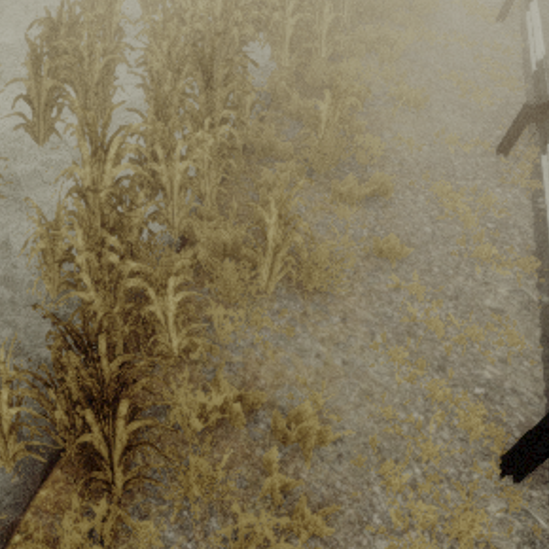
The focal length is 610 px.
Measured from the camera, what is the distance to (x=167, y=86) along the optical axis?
727 centimetres

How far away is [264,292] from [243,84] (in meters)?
2.89

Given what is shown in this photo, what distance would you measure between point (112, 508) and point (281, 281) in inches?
114

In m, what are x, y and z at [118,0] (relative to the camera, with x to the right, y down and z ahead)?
(-2.22, -3.91, 7.94)

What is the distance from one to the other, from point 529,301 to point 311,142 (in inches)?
119

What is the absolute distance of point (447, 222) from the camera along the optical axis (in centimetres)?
794

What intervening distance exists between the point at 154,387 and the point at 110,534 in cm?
127

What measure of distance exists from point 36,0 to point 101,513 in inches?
356

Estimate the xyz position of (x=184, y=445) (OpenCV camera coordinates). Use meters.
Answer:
(-0.77, 1.36, 5.21)

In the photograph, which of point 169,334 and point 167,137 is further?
point 167,137

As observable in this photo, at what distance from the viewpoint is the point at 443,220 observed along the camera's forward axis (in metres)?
7.95

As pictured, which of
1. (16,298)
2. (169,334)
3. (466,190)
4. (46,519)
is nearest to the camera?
(46,519)

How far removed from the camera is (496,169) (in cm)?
895

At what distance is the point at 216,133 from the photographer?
665 centimetres

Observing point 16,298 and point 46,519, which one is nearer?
point 46,519

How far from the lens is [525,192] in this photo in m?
8.69

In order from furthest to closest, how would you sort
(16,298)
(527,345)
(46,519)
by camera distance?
1. (527,345)
2. (16,298)
3. (46,519)

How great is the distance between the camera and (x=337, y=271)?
6.49 meters

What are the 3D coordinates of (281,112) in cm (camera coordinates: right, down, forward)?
(9, -244, 891)

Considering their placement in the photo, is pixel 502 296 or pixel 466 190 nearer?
pixel 502 296

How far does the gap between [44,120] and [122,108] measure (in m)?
1.52

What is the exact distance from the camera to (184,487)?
4936mm

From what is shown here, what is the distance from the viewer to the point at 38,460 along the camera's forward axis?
5010 mm
